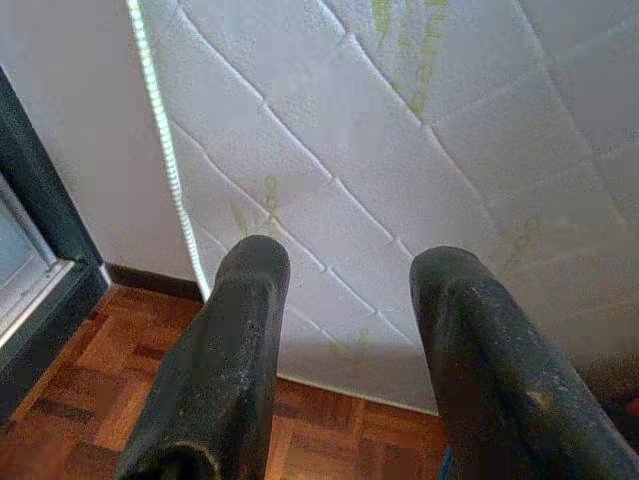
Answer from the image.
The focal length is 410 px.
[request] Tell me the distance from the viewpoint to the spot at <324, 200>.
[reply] The spot at <324, 200> sits about 45.0 centimetres away.
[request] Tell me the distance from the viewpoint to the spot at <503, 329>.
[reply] The spot at <503, 329> sits about 6.5 centimetres away.
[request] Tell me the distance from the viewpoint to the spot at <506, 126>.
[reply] The spot at <506, 126> sits about 34.0 centimetres away.
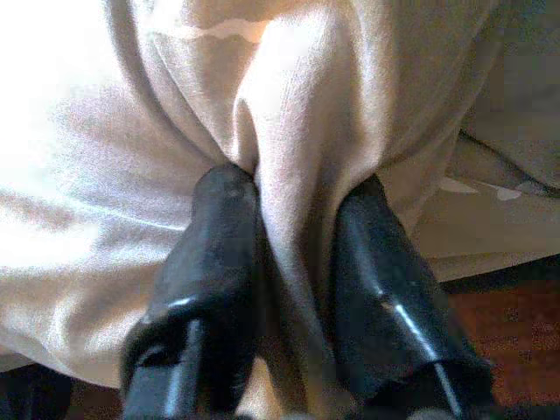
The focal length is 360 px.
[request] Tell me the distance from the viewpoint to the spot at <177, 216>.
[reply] The spot at <177, 216> sits about 9.5 centimetres away.
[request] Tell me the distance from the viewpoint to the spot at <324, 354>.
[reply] The spot at <324, 354> sits about 6.7 centimetres away.
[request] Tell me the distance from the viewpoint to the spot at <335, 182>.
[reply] The spot at <335, 182> sits about 6.7 centimetres away.
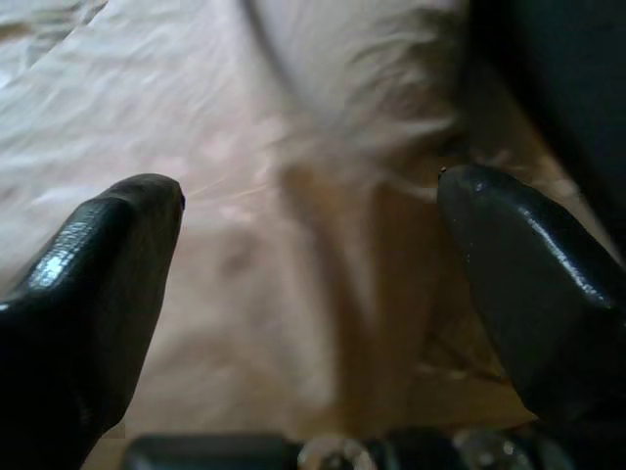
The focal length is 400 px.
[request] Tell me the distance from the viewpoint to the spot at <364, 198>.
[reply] The spot at <364, 198> sits about 16.9 centimetres away.
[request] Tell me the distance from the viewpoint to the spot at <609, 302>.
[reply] The spot at <609, 302> sits about 5.5 centimetres away.
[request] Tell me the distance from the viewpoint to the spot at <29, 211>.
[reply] The spot at <29, 211> sits about 20.8 centimetres away.
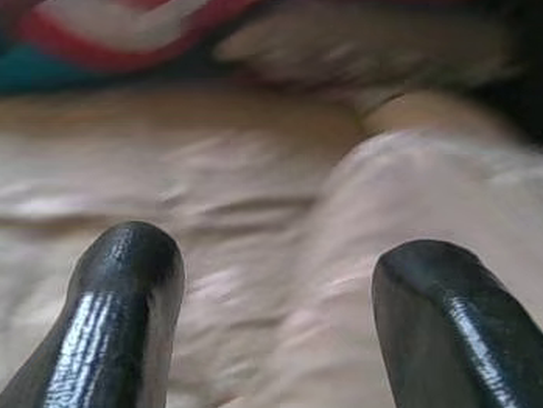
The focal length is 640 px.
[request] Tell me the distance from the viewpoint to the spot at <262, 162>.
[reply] The spot at <262, 162> sits about 78.1 centimetres away.
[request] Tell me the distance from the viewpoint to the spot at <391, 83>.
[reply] The spot at <391, 83> sits about 91.0 centimetres away.
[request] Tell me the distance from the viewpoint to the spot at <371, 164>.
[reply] The spot at <371, 164> sits about 60.1 centimetres away.
